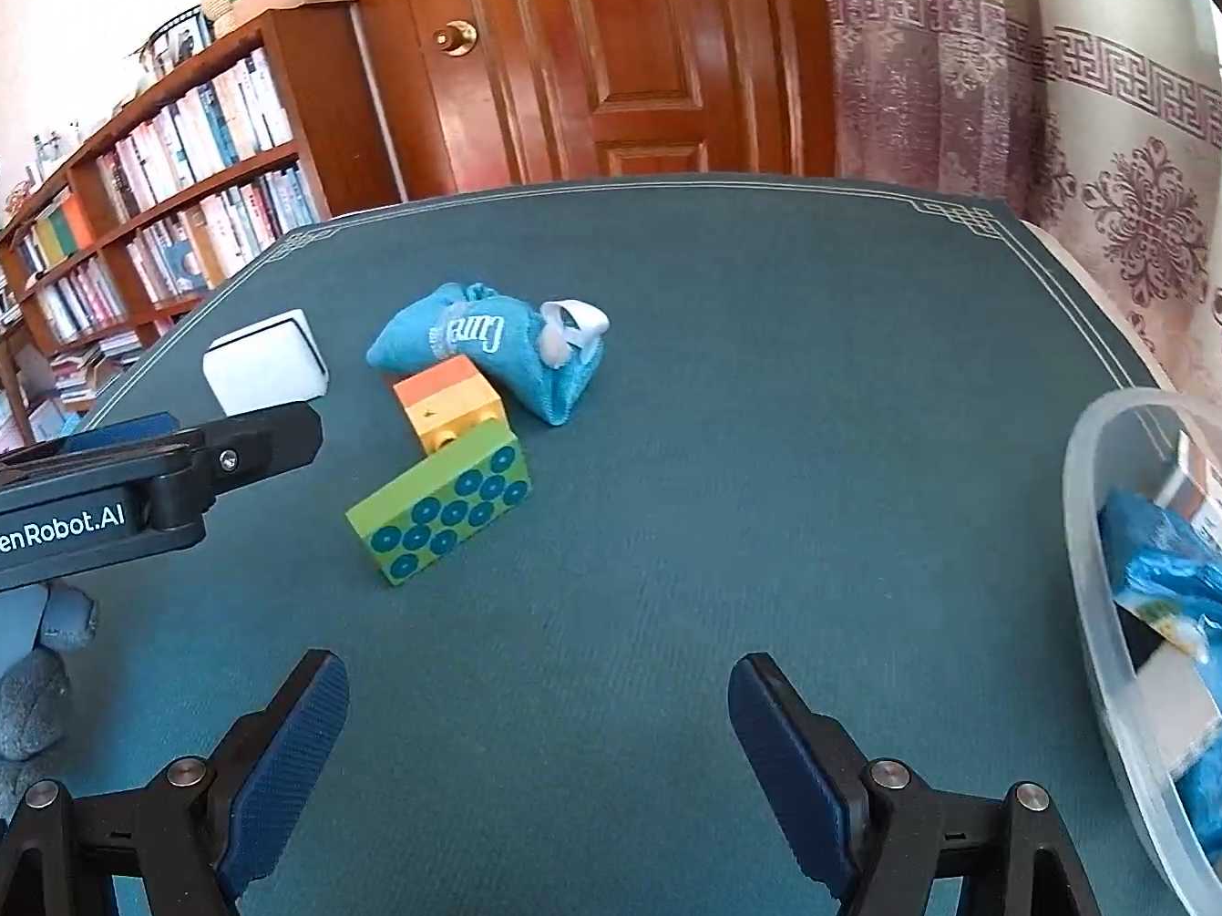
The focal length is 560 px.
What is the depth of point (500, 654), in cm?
16.0
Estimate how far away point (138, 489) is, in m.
0.086
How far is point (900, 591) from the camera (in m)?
0.142
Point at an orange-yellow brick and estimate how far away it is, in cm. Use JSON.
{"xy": [447, 410], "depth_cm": 19.3}
